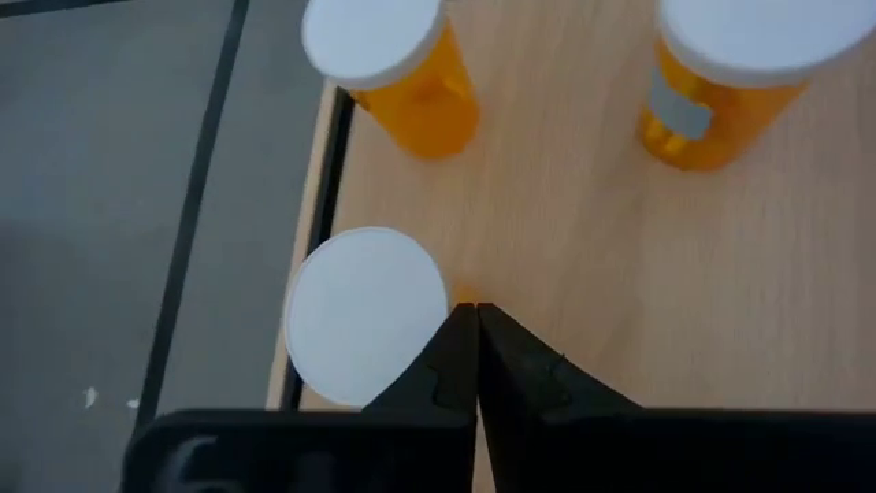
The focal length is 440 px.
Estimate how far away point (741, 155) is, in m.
0.147
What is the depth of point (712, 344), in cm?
14.1
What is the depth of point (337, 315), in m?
0.105
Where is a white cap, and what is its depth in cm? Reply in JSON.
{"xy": [370, 39], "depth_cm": 12.4}
